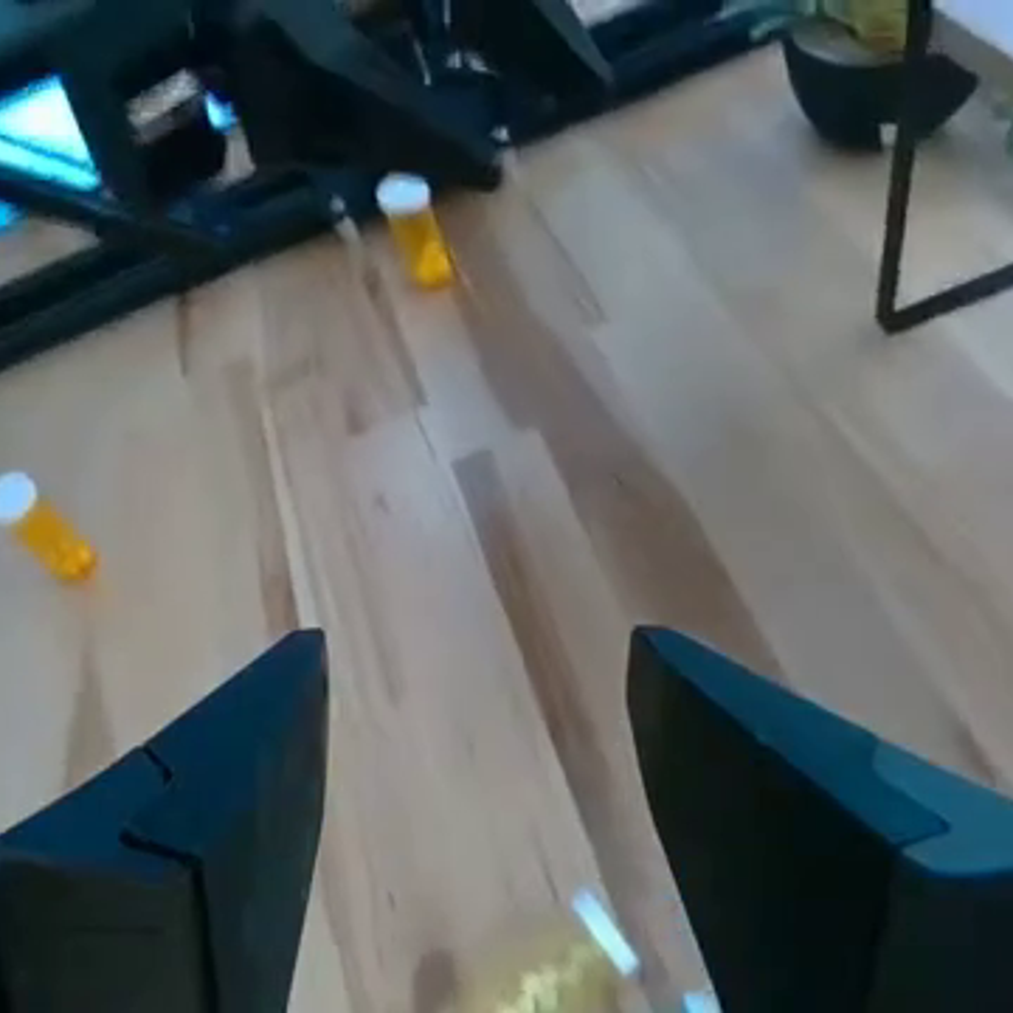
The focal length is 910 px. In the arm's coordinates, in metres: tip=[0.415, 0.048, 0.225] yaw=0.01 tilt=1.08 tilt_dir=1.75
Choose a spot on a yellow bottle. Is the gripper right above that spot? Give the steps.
Yellow bottle: pixel (15, 507)
Where the gripper would land: below the picture
Error right in the picture: about -0.259 m
Error up in the picture: about 0.219 m
Picture right, in the arm's axes = (cos(yaw), sin(yaw)) = (cos(0.01), sin(0.01)) = (1.000, 0.010)
Picture up, in the arm's axes = (-sin(yaw), cos(yaw)) = (-0.010, 1.000)
Move = error right * picture right + error up * picture up = -0.259 * (1.000, 0.010) + 0.219 * (-0.010, 1.000) = (-0.261, 0.216) m
Target = tip + move = (0.415, 0.048) + (-0.261, 0.216) = (0.154, 0.264) m
Distance to move = sqrt((-0.261)^2 + 0.216^2) = 0.339 m
Lined up (within 0.02 m)? 0.339 >= 0.02, so no
